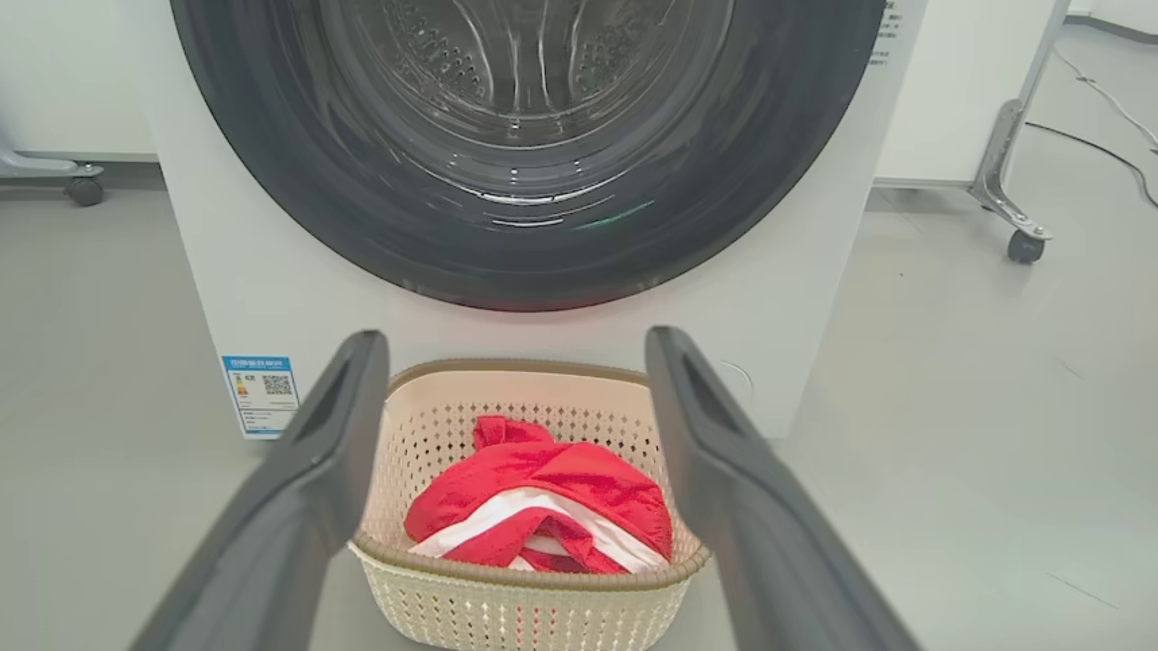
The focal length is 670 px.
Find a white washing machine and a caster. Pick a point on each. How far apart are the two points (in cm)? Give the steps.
White washing machine: pixel (519, 14), depth ≈ 47.7 cm
Caster: pixel (1022, 247), depth ≈ 101.5 cm
Difference across the image ≈ 81.1 cm
Depth difference = 101.5 - 47.7 = 53.8 cm
Distance = √(difference across the image² + depth difference²) = √(81.1² + 53.8²) = 97.3 cm
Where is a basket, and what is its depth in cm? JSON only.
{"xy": [465, 607], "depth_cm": 43.2}
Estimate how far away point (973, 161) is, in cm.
109.8
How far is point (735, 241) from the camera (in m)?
0.494
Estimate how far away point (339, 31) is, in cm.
47.2
